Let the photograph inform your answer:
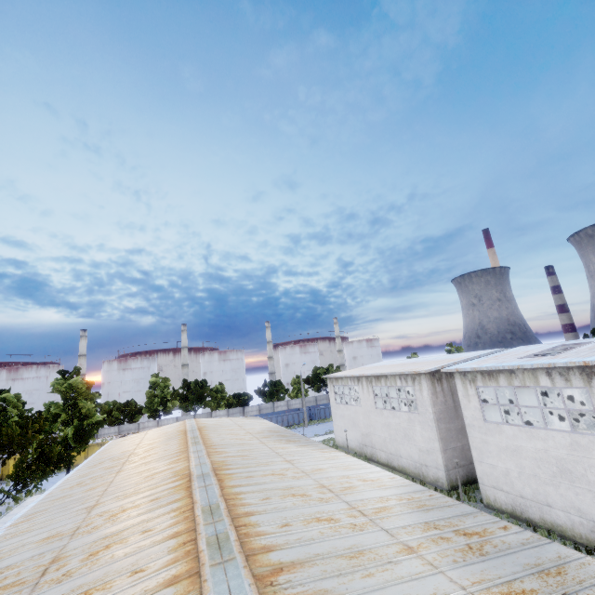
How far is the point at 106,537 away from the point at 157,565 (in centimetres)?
286

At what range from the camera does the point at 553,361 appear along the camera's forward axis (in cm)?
1438

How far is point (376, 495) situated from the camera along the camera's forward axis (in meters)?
8.83

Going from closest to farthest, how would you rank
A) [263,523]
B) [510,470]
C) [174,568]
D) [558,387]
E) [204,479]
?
[174,568] < [263,523] < [204,479] < [558,387] < [510,470]

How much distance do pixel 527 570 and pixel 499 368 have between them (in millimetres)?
13137

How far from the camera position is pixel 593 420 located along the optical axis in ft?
75.4

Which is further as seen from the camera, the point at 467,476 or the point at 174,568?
the point at 467,476

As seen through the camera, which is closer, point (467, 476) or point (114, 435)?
point (467, 476)

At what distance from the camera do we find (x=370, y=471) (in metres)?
11.3

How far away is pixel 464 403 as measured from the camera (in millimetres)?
18906

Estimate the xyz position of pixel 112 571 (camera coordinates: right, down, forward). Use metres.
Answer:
(-3.77, 5.59, 6.07)

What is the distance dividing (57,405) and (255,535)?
93.8ft

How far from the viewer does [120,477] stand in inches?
519

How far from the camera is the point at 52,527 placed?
9164 mm

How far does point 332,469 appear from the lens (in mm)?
11516

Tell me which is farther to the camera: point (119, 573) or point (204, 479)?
point (204, 479)

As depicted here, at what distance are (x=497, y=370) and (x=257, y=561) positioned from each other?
1658 cm

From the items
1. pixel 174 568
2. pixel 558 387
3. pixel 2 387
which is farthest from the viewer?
pixel 2 387

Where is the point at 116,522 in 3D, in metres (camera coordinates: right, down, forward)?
(-5.11, 6.37, 8.41)

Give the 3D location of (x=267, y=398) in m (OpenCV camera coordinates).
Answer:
(-6.19, 20.66, 60.94)

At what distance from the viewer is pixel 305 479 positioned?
10383mm

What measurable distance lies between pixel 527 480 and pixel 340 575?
16.0 m

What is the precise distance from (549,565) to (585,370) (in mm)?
11410
